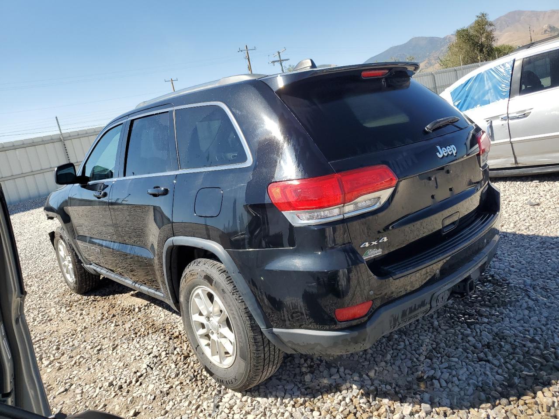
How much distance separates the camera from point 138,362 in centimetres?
300

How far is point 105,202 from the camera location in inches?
132

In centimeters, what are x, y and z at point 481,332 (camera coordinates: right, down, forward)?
(132, 81, 263)

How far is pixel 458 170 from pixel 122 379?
262 centimetres

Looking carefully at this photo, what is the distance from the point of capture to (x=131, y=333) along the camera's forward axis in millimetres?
3496

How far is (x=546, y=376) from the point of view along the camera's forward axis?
216 centimetres

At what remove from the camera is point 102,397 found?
2705 millimetres

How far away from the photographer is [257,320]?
208cm

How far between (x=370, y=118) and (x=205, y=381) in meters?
1.95

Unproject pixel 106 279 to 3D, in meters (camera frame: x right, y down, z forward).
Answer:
(-2.12, 0.85, 4.93)

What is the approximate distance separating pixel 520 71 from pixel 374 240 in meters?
4.73

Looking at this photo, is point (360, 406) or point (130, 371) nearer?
point (360, 406)

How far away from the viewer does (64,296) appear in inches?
189

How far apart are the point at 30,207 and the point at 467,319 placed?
17703mm

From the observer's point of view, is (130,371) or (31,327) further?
(31,327)

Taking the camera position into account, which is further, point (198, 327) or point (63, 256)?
point (63, 256)

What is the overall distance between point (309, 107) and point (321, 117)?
0.09m

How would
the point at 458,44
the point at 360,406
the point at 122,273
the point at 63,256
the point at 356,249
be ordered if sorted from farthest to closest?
the point at 458,44
the point at 63,256
the point at 122,273
the point at 360,406
the point at 356,249

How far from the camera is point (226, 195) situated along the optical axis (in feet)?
6.98

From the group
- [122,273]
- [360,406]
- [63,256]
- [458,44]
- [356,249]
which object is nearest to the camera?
[356,249]

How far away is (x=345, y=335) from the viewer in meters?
1.88

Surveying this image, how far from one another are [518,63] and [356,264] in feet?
16.2

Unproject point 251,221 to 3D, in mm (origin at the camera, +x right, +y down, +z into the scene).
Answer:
(-138, 58, 1997)
